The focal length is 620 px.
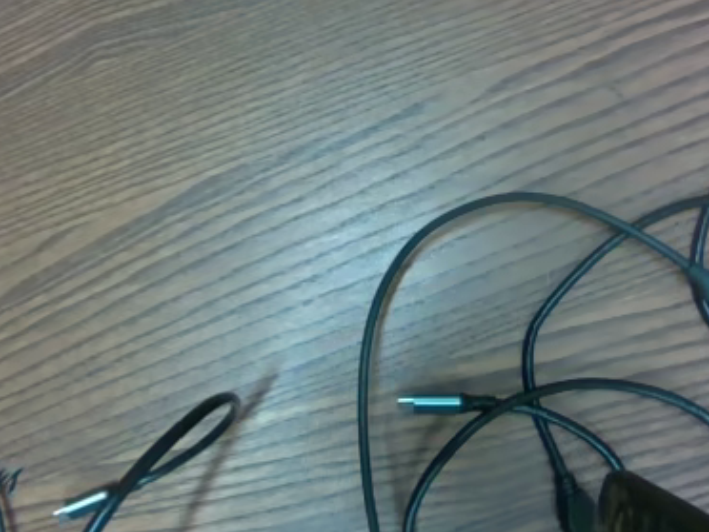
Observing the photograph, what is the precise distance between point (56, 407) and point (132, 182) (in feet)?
0.397

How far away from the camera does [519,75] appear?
30.0cm

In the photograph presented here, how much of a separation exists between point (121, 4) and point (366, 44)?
135mm

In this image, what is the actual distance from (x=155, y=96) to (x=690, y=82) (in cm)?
25.6

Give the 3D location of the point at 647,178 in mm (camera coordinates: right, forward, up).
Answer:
(131, 291, 39)

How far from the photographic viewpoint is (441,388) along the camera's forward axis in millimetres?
288

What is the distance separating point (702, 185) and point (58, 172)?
311mm

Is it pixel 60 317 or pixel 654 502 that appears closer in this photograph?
pixel 654 502

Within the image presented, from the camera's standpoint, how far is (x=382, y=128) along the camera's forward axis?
30.3 centimetres

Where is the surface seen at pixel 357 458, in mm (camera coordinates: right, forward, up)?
(1, 287, -89)

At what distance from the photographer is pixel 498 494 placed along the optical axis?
281 mm

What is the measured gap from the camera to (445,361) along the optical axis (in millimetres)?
289

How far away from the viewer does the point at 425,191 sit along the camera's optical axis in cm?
29.8

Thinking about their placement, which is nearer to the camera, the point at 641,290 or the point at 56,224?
the point at 641,290

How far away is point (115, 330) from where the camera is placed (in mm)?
302

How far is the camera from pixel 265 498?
28.8 cm

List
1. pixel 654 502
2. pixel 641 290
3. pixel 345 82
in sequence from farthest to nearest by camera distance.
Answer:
pixel 345 82 → pixel 641 290 → pixel 654 502

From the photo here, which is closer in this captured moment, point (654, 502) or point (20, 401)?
point (654, 502)

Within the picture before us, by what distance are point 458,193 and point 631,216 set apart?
7.7 cm

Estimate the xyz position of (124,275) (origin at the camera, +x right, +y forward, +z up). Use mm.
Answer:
(-117, 304, -5)

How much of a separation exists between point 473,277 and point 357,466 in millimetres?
103

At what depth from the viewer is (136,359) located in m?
0.299

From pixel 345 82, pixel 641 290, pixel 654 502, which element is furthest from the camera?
pixel 345 82
